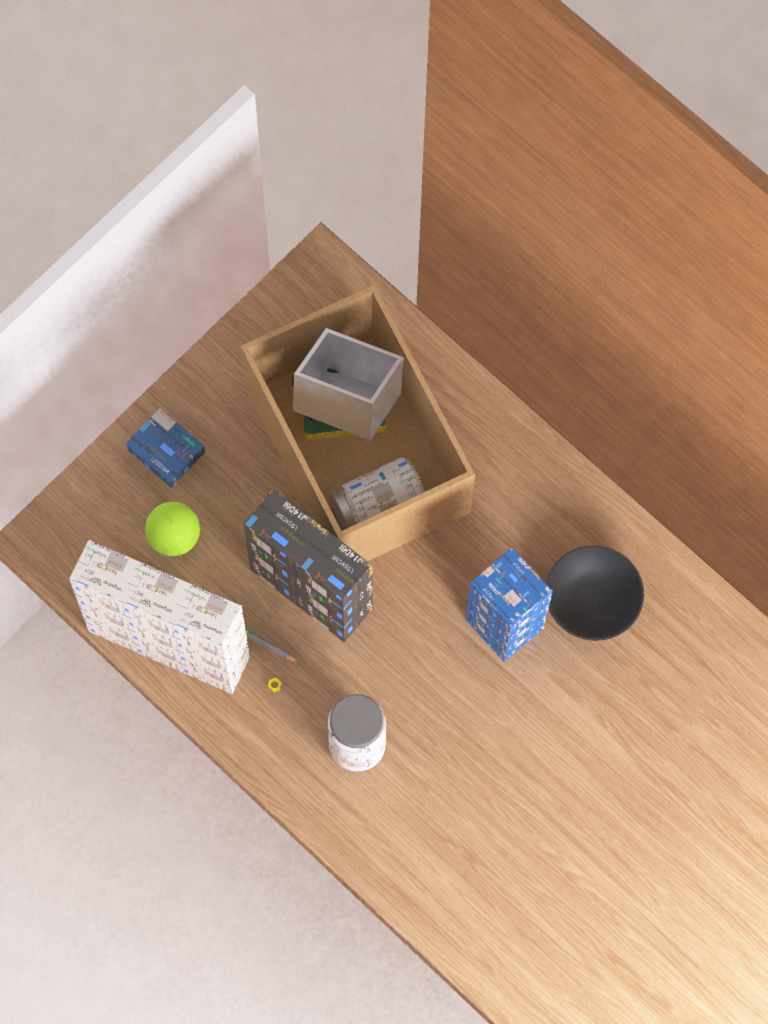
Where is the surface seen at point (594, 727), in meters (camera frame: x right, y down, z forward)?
(0.284, 0.290, 3.763)

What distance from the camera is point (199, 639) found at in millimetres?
3548

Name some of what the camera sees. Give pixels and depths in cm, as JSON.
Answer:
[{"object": "bin", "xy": [349, 389], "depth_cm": 377.0}, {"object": "pencil", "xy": [270, 646], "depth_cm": 378.5}]

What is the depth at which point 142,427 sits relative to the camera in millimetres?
3857

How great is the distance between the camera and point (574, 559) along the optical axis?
3.805m

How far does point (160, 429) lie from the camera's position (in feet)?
12.651

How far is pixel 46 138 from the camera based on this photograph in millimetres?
4998

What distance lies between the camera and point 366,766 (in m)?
3.718

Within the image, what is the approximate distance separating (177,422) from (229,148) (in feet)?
1.270

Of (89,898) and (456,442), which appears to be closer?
(456,442)

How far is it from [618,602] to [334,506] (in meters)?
0.409

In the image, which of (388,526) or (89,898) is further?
(89,898)

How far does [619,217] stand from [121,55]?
61.08 inches

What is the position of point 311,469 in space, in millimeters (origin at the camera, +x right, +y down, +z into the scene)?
(-100, -59, 3866)

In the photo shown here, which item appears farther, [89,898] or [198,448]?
[89,898]

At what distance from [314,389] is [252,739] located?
18.87 inches

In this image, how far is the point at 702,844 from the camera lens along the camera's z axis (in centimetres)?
371.6

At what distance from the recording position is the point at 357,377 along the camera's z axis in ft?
12.402
